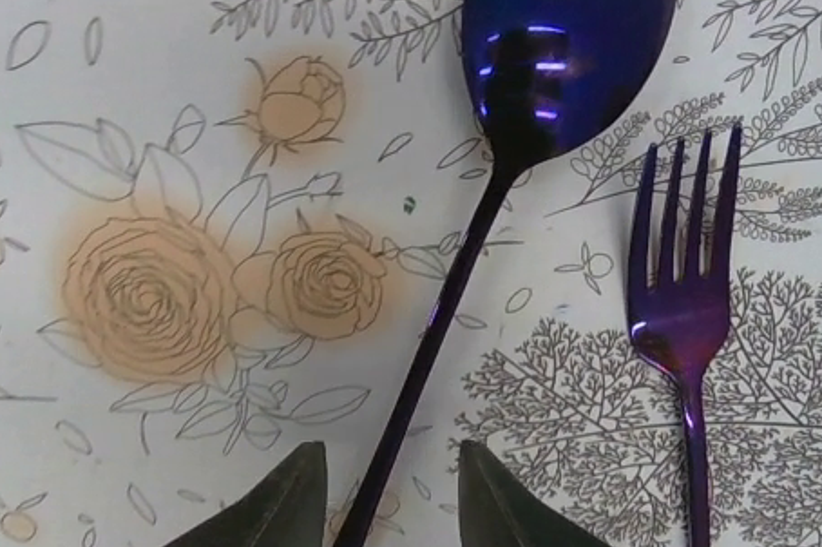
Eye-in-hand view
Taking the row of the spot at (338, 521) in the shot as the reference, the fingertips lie above it.
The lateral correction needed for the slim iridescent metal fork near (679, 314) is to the right.
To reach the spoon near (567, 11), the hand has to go right.
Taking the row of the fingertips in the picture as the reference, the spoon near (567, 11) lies above it.
